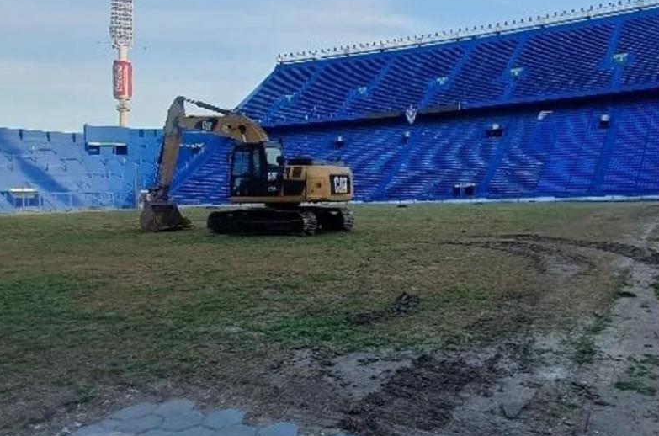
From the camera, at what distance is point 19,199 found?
50287 mm

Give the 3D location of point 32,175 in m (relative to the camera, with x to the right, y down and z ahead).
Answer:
(-24.63, -3.59, 52.04)

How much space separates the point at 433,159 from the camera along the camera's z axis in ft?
164

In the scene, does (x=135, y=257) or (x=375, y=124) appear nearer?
(x=135, y=257)

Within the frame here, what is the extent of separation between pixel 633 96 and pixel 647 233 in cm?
3382

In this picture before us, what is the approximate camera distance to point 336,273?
10279mm

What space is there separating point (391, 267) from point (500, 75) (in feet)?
156

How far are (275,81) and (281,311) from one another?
6445cm

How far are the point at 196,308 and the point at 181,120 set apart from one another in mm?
12062

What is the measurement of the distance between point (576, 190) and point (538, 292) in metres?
36.1

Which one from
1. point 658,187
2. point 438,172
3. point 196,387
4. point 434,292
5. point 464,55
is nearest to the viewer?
point 196,387

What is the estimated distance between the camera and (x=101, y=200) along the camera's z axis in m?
54.8

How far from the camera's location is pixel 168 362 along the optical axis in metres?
5.47

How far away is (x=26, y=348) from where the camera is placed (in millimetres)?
6010

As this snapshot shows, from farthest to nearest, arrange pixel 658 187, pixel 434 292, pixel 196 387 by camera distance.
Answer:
1. pixel 658 187
2. pixel 434 292
3. pixel 196 387

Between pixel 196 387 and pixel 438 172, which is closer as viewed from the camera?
pixel 196 387

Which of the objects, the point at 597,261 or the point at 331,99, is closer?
the point at 597,261

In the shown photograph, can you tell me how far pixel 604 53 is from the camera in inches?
2001

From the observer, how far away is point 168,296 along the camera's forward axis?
8.38 metres

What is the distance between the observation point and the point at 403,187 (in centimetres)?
4927

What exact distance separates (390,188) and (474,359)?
147 ft

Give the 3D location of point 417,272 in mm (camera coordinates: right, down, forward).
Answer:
(1438, 877, 10220)

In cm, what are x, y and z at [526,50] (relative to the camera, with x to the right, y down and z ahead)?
(1805, -1532, 5583)
